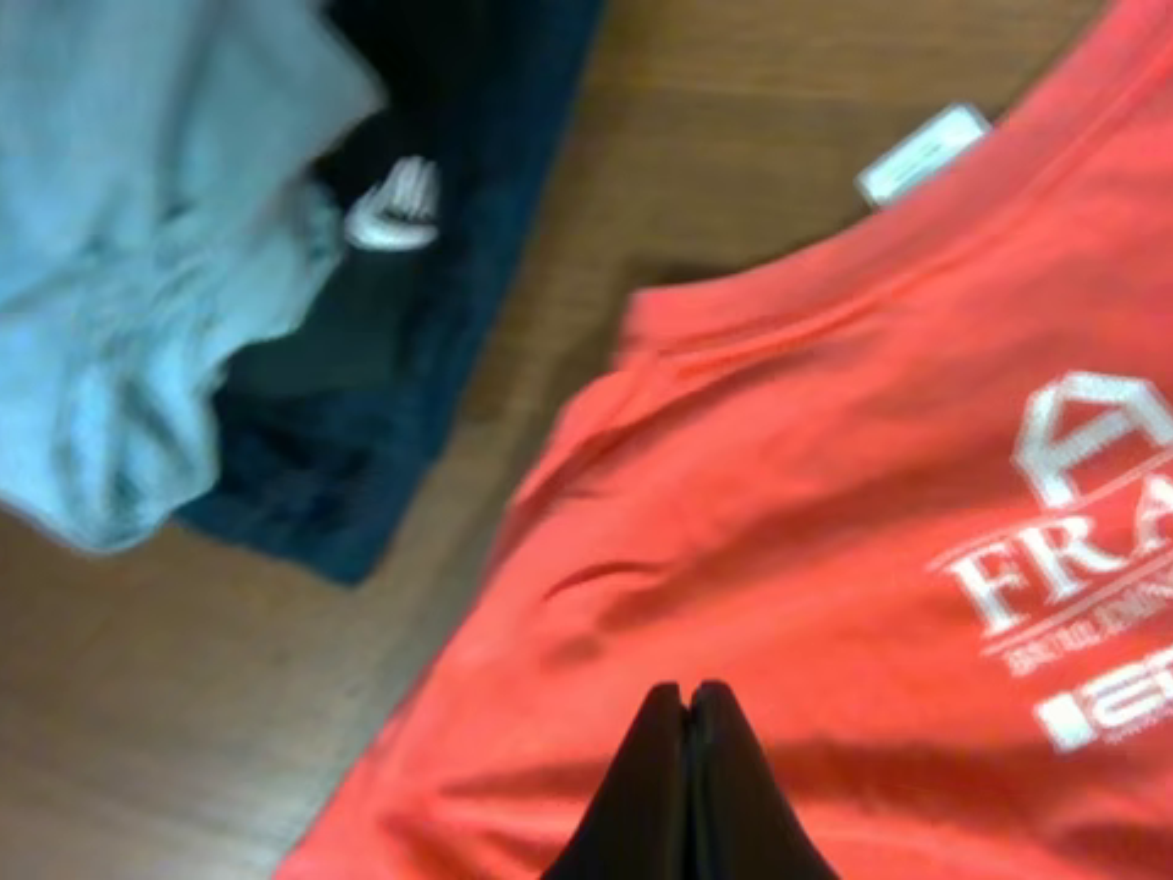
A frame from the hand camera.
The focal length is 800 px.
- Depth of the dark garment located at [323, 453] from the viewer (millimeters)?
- Its depth is about 240 mm.
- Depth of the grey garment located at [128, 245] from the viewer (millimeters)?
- Its depth is about 188 mm.
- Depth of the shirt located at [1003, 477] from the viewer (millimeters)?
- Its depth is about 217 mm.
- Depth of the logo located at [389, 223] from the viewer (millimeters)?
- Its depth is about 208 mm.
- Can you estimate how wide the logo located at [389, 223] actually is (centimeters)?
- roughly 2.0 cm
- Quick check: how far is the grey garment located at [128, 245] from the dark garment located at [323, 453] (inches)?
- It's about 3.0 in.
